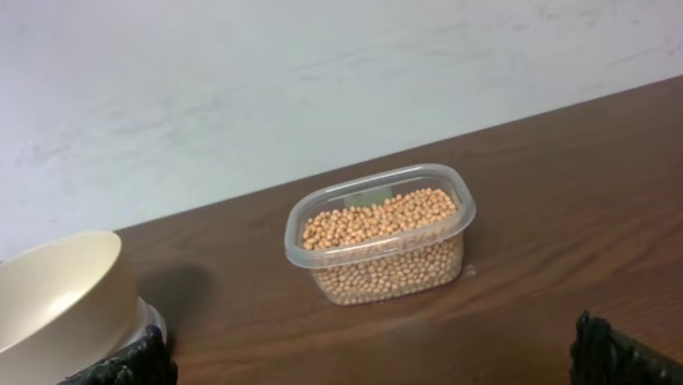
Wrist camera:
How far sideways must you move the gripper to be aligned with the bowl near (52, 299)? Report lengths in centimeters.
30.1 centimetres left

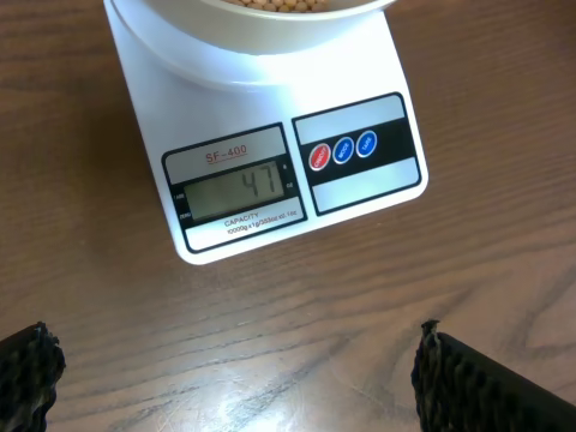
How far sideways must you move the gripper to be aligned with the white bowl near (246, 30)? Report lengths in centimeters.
0.3 centimetres right

